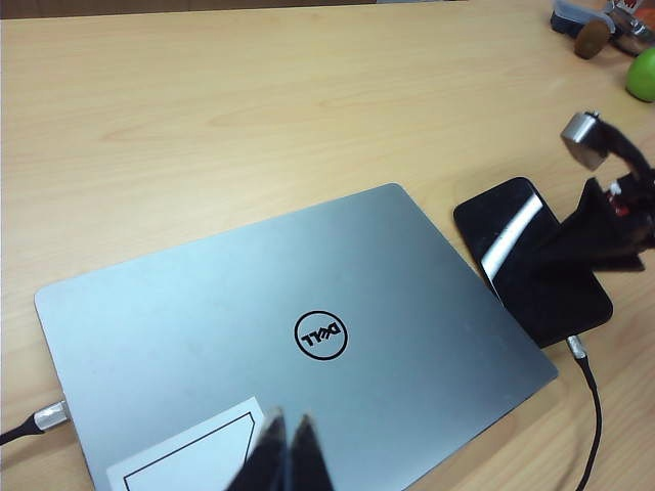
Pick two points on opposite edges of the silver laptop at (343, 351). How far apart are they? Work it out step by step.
Actual size: about 32.3 cm
Endpoints: (77, 430), (500, 305)
Size in pixels = sqrt((500 - 77)^2 + (430 - 305)^2) = 441 px
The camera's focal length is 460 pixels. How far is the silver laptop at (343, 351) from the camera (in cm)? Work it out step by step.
Depth = focal length * actual size / size in pixels = 460 * 32.3 / 441 = 33.7 cm
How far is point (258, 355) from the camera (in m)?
0.320
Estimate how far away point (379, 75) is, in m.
0.635
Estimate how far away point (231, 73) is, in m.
0.555
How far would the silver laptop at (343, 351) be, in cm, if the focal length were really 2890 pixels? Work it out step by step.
Depth = focal length * actual size / size in pixels = 2890 * 32.3 / 441 = 211.7 cm
